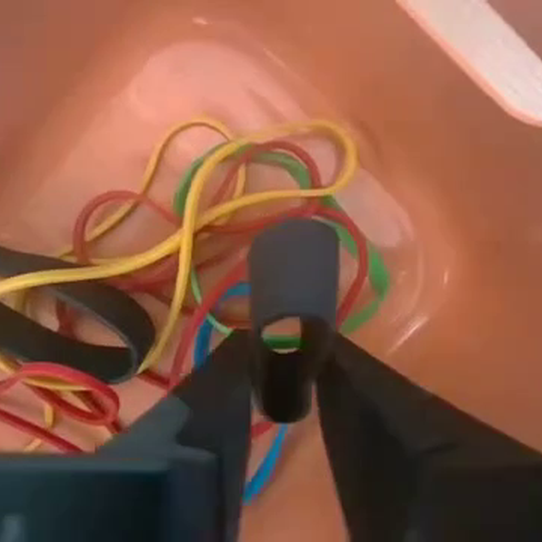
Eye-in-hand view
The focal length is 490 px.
**Question:** Determine how far the end effector tips are from the shallow rectangular orange bin at 538,223. Tell me briefly.
**Answer:** 5.8 centimetres from the fingertips.

